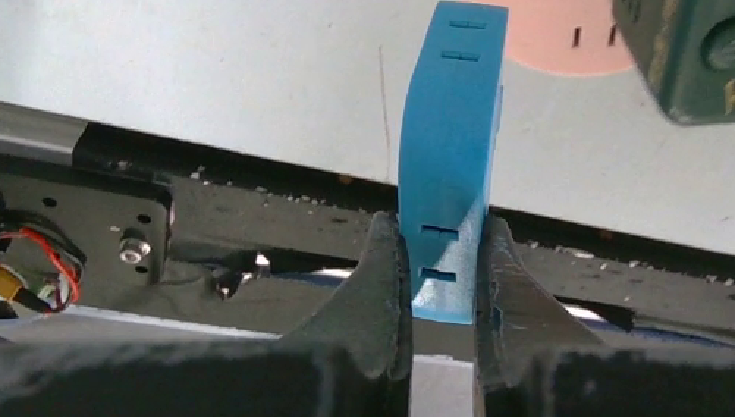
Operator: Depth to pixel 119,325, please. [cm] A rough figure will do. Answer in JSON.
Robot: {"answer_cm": 39}
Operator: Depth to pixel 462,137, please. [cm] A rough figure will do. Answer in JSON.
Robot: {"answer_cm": 11}
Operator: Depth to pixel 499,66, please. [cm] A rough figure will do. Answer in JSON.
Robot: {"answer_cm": 12}
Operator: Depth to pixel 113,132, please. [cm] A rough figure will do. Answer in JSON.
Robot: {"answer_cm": 29}
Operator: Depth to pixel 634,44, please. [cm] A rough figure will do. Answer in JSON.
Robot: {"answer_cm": 17}
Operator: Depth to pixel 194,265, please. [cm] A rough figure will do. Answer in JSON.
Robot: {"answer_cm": 35}
